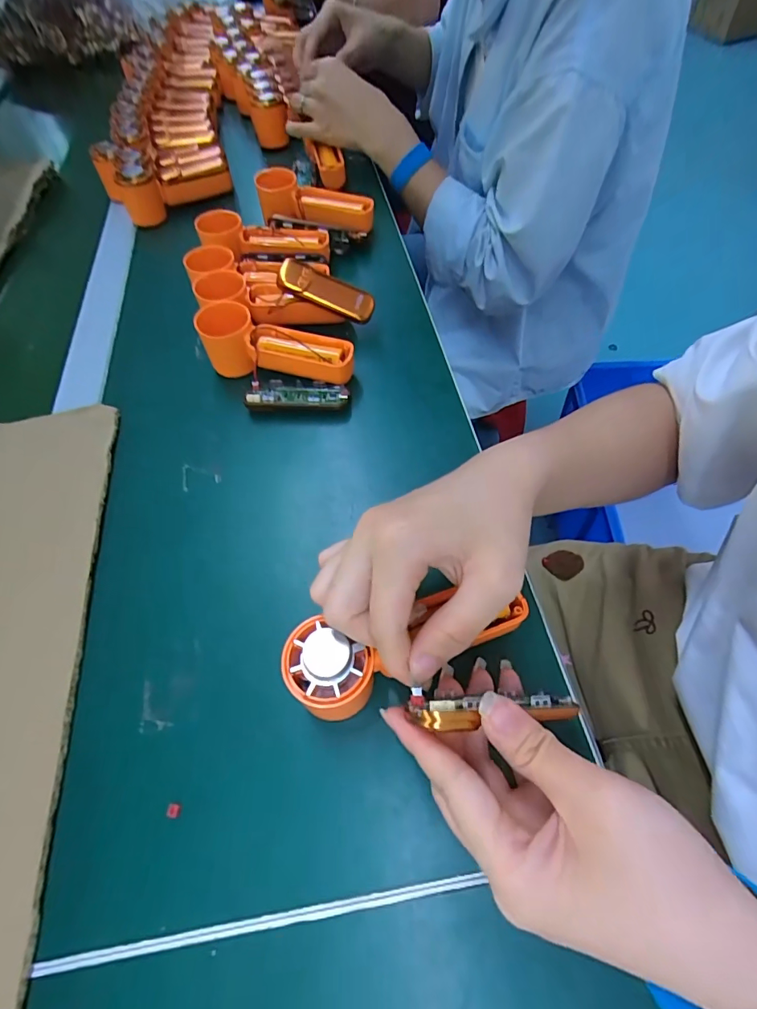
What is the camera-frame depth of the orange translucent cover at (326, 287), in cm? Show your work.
Edges: (279, 269), (373, 313)
Physical size across the line of sight ≈ 9.0 cm
Size in pixels = √((373 - 279)² + (313 - 269)²) = 104 px
Focal length ≈ 450 px
Depth = focal length × physical size / size in pixels = 450 × 9.0 / 104 = 38.9 cm
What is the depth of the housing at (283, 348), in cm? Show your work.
Edges: (199, 338), (353, 347)
Physical size across the line of sight ≈ 12.9 cm
Size in pixels = √((353 - 199)² + (347 - 338)²) = 154 px
Depth = focal length × physical size / size in pixels = 450 × 12.9 / 154 = 37.7 cm
